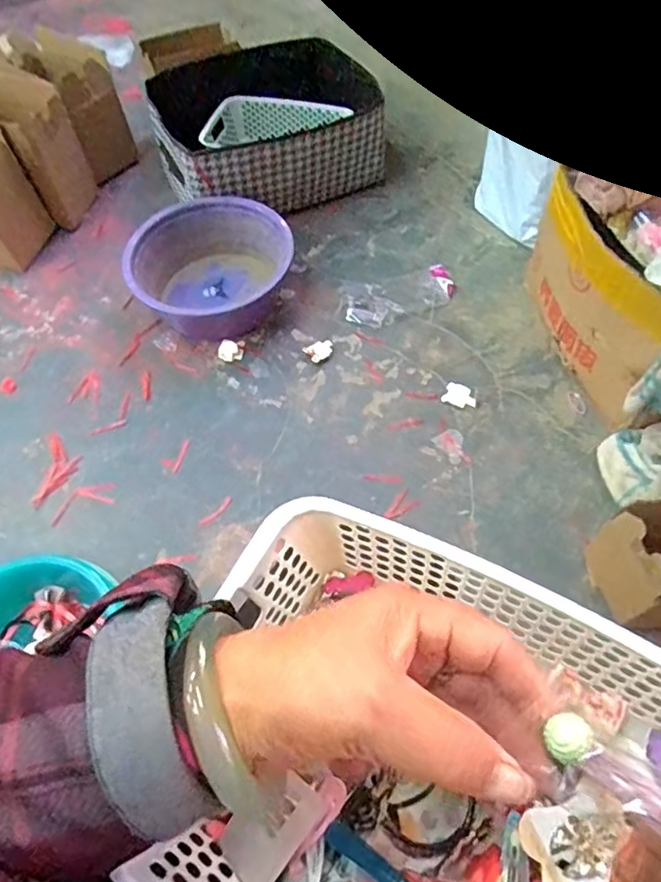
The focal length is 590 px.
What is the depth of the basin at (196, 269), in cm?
105.9
